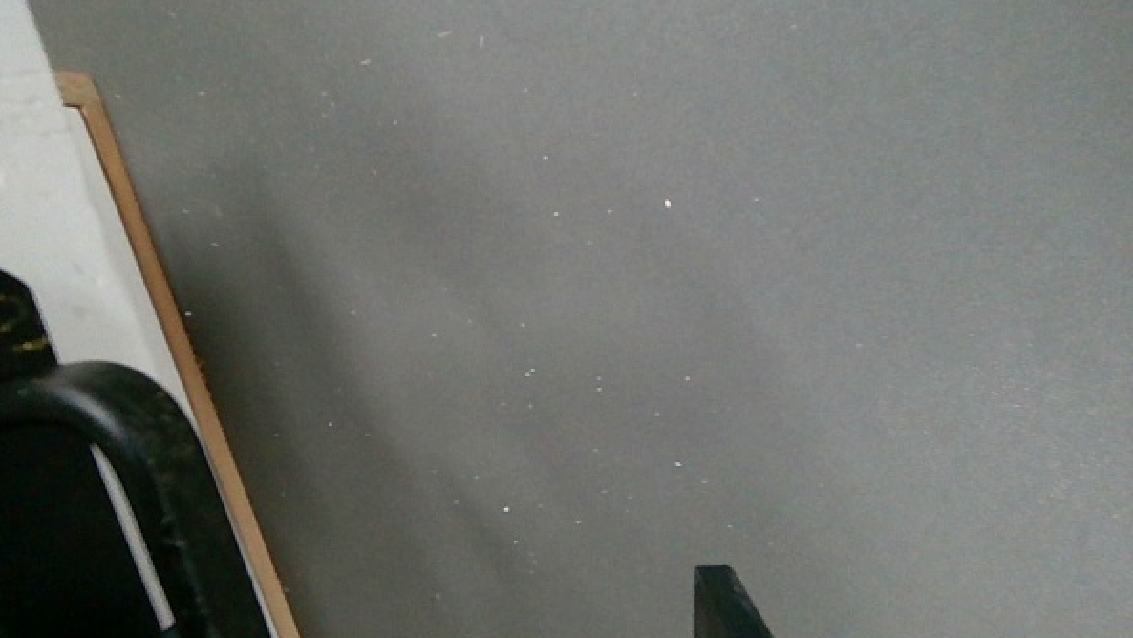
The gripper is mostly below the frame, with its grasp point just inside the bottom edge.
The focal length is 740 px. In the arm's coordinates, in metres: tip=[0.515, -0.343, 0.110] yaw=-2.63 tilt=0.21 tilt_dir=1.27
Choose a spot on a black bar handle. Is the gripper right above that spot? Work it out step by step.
Black bar handle: pixel (148, 465)
Going straight down, the gripper lands at: (549, 427)
Error right in the image ~ -0.038 m
Error up in the image ~ 0.055 m (measured parallel to the ground, though from here the point appears below the landing spot)
Image right, in the arm's axes = (cos(yaw), sin(yaw)) = (cos(-2.63), sin(-2.63)) = (-0.872, -0.490)
Image up, in the arm's axes = (-sin(yaw), cos(yaw)) = (0.490, -0.872)
Move = error right * image right + error up * image up = -0.038 * (-0.872, -0.490) + 0.055 * (0.490, -0.872) = (0.060, -0.029) m
Target = tip + move = (0.515, -0.343) + (0.060, -0.029) = (0.575, -0.372) m
Distance to move = sqrt(0.060**2 + (-0.029)**2) = 0.067 m
Lined up (within 0.02 m)? 0.067 >= 0.02, so no
